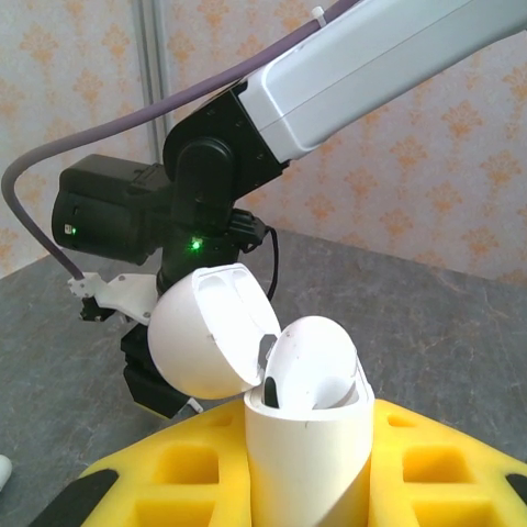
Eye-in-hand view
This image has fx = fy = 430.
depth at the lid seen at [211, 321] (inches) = 2.5
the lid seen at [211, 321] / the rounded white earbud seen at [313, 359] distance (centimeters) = 1.7
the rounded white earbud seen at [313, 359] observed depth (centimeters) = 6.8
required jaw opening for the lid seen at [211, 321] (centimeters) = 1.9
